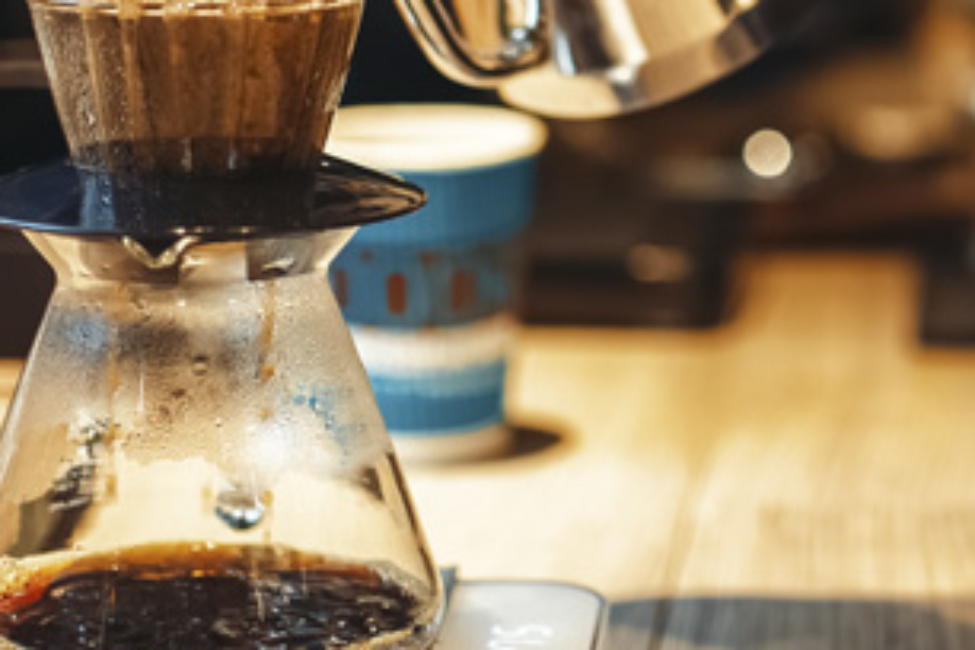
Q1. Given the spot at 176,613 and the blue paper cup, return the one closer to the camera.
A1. The spot at 176,613 is nearer the lens.

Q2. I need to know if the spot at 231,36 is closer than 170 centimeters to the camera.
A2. yep

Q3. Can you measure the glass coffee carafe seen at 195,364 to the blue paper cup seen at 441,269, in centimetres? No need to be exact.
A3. My estimate is 29 centimeters.

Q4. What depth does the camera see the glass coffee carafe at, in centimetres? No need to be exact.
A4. Around 93 centimeters.

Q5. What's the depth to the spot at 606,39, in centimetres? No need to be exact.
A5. Roughly 104 centimeters from the viewpoint.

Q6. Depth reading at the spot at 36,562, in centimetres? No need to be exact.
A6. The spot at 36,562 sits about 93 centimeters away.

